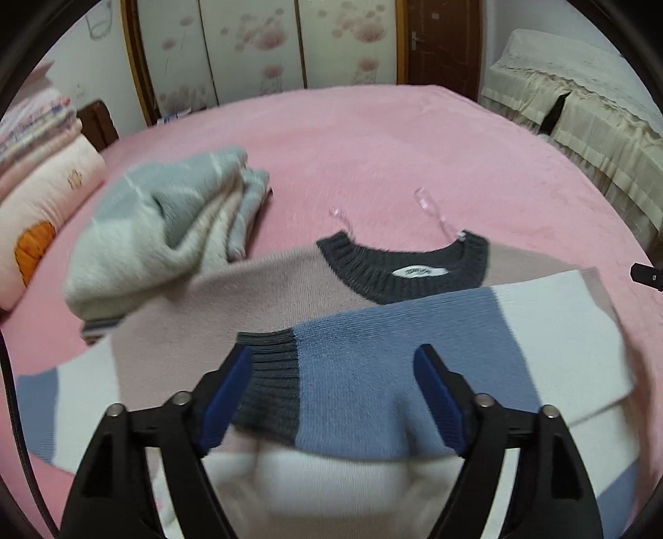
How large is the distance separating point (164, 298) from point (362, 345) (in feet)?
0.503

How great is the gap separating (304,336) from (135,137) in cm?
161.3

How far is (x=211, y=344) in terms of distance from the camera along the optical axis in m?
0.163

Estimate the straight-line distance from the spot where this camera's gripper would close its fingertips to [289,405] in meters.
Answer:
0.045

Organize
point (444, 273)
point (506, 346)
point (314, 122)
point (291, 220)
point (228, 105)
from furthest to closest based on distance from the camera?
point (228, 105) → point (314, 122) → point (291, 220) → point (444, 273) → point (506, 346)

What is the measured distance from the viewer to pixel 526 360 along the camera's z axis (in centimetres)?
13.8

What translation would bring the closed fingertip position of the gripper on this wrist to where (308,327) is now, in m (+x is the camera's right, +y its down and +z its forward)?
(-0.015, -0.004, 0.036)

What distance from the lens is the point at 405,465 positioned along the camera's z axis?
0.111m

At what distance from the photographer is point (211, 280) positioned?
0.182 metres

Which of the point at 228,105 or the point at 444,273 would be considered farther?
the point at 228,105

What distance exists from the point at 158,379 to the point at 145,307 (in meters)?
0.058

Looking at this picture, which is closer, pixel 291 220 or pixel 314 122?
pixel 291 220

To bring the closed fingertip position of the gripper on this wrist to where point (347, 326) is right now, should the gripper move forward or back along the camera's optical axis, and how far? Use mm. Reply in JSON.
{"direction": "forward", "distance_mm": 33}

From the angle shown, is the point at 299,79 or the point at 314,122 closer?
the point at 314,122

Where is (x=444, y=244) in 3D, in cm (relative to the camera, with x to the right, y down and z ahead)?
(11.0, -3.5, 22.8)

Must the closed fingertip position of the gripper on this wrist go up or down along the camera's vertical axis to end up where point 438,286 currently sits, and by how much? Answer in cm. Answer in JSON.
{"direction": "up", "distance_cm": 3.0}

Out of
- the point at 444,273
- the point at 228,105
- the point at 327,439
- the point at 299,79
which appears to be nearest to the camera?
the point at 327,439

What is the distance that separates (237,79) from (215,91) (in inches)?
7.99

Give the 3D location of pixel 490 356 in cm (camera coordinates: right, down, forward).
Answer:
(10.8, 5.2, 14.2)

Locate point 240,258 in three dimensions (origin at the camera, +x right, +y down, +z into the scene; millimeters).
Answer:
(-81, -20, 219)

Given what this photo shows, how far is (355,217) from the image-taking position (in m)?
0.264

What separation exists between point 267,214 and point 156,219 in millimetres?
141

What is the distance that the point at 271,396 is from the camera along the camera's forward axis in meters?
0.137

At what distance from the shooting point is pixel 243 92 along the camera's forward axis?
1.479 meters

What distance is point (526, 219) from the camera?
0.806 ft

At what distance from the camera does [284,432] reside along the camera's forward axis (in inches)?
5.00

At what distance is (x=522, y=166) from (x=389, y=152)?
268 mm
